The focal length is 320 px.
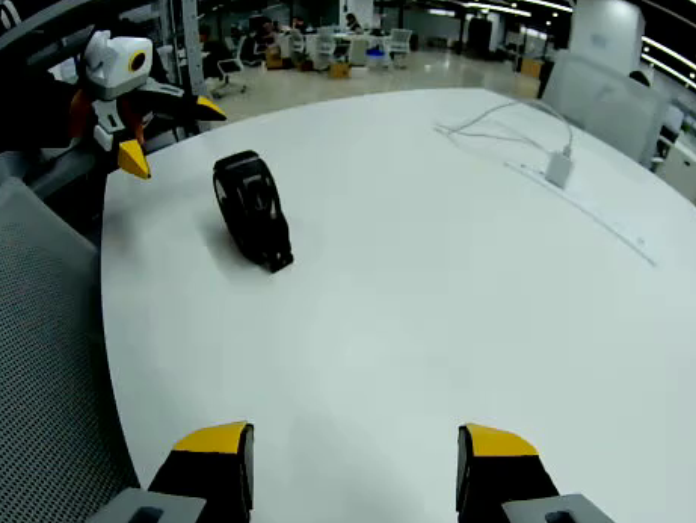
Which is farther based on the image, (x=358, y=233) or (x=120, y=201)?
(x=120, y=201)

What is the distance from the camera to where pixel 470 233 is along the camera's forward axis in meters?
0.31

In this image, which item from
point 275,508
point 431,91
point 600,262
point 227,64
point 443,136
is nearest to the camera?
point 275,508

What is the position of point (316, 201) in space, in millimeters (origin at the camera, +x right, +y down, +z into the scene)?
(-35, -66, 346)

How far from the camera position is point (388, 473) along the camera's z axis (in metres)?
0.15

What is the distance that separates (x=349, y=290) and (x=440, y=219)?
136 mm

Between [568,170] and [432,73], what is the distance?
4.31 meters

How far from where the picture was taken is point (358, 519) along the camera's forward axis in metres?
0.13

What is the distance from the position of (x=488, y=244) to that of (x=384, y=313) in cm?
14.0

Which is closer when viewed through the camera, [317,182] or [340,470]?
[340,470]

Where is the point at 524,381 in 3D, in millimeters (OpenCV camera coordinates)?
(126, 85, 191)

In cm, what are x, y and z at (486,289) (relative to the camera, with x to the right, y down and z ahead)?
(11.9, 2.4, 25.6)

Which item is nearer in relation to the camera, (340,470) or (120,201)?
(340,470)

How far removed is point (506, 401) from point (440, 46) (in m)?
5.95

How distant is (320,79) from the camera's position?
139.47 inches

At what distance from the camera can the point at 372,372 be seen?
0.20m

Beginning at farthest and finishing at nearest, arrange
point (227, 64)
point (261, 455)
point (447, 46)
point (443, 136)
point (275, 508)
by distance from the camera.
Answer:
point (447, 46) → point (227, 64) → point (443, 136) → point (261, 455) → point (275, 508)

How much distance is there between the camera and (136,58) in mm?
236

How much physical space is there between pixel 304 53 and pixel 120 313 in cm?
462.8

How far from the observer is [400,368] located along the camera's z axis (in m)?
0.20

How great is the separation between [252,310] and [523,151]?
1.700 feet

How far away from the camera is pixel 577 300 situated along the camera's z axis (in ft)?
0.80

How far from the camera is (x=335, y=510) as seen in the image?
5.42 inches
